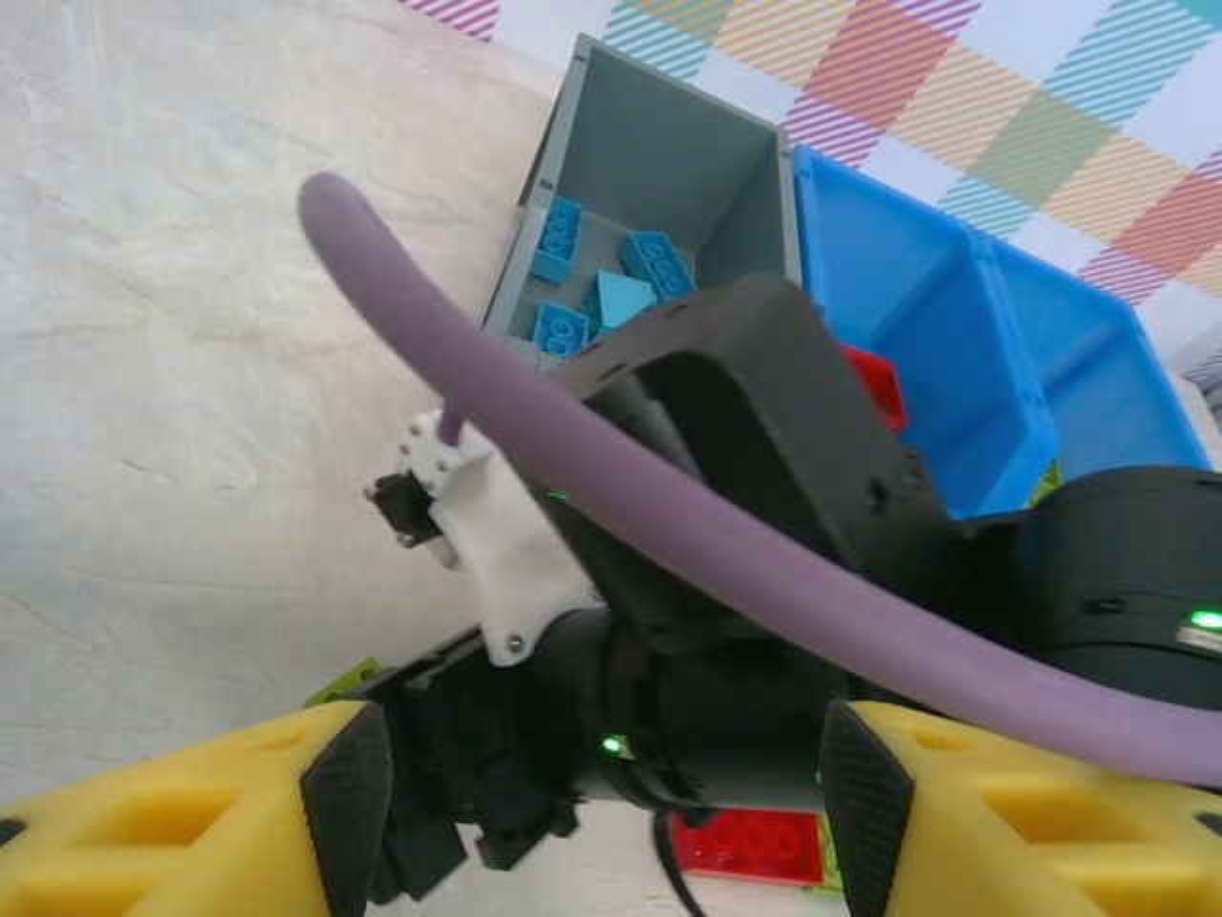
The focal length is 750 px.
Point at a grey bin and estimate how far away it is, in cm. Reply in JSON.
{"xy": [642, 148], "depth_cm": 51.1}
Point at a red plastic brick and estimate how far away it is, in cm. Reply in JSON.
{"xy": [745, 841], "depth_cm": 32.3}
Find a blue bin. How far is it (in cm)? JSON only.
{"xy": [1028, 367], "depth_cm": 45.3}
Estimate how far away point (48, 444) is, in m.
0.32
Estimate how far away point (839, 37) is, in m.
0.61
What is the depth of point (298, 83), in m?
0.52
